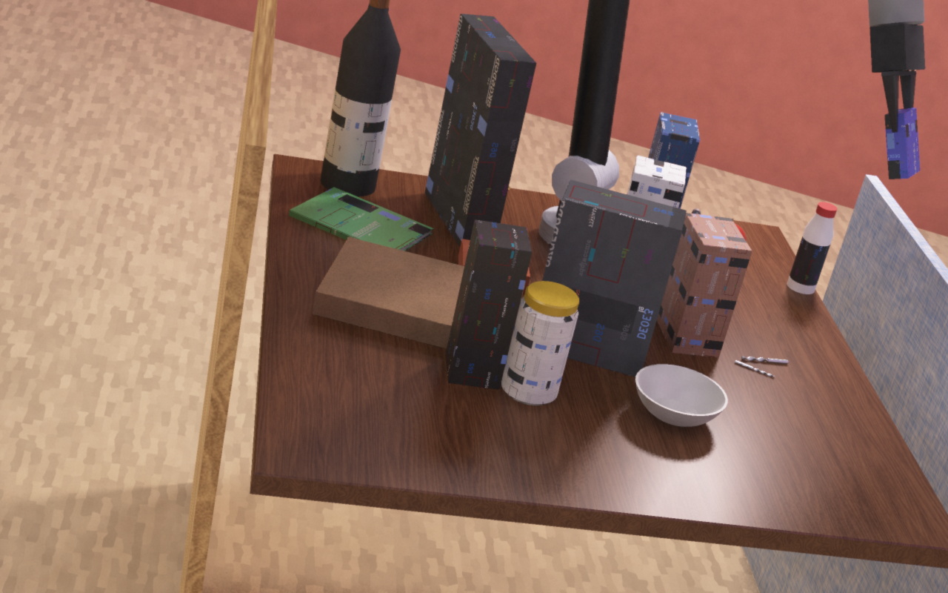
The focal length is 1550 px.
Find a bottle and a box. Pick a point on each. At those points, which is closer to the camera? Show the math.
Bottle: pixel (812, 250), depth ≈ 237.1 cm
Box: pixel (613, 271), depth ≈ 200.7 cm
Comparison: 200.7 < 237.1
Closer to the camera: box
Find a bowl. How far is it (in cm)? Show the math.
Location: (680, 394)
Edges: (636, 381), (722, 410)
Span in pixels = sqrt((722 - 636)^2 + (410 - 381)^2) = 91 px
Actual span ≈ 11.7 cm
Depth = focal length * actual span / span in pixels = 1550 * 11.7 / 91 = 199.3 cm
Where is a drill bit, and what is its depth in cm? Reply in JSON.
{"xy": [767, 359], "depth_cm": 217.6}
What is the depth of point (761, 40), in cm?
447.8
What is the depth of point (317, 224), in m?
2.273
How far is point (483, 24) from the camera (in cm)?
229.3
